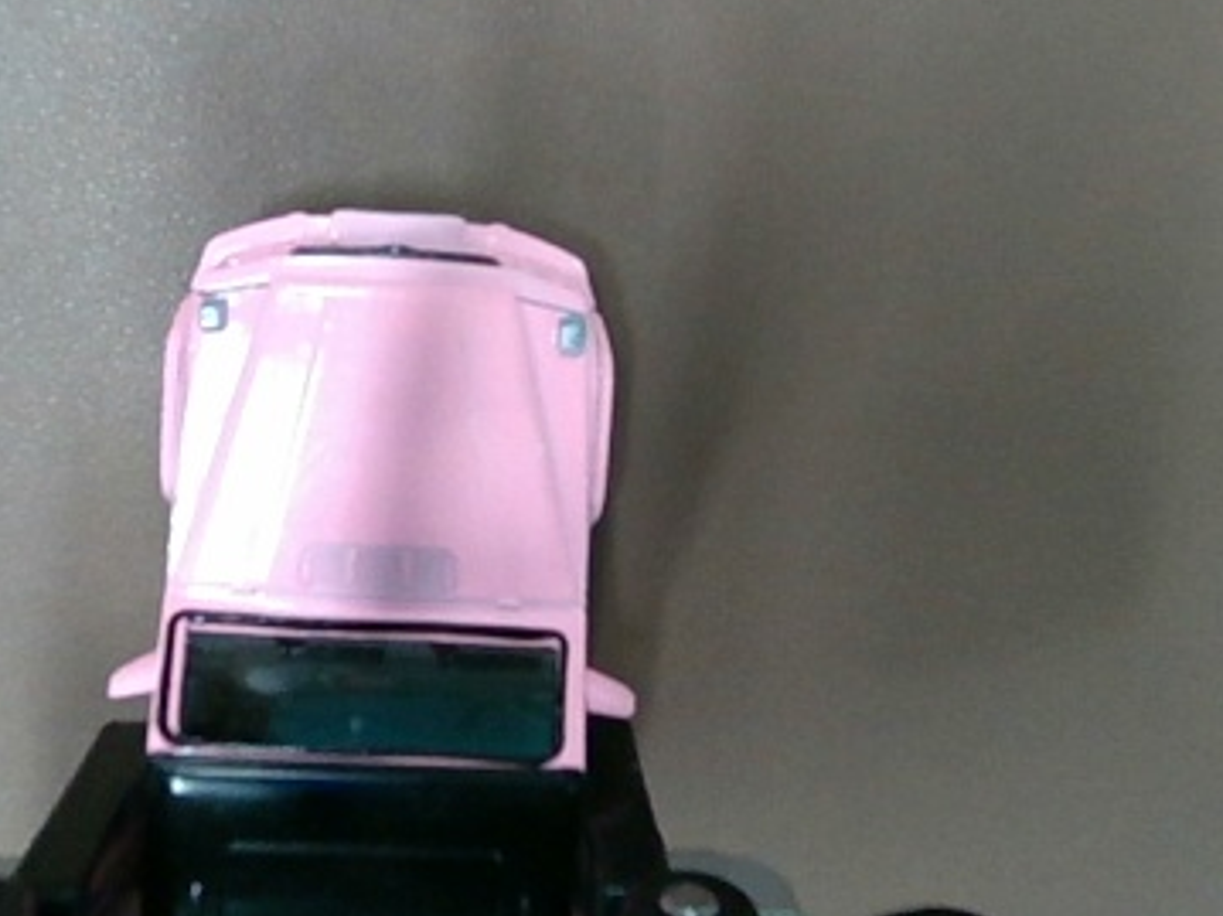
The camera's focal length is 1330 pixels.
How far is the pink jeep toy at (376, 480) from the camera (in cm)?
14.0
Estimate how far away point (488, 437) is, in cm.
13.7
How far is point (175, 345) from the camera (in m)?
0.151
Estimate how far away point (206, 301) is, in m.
0.142
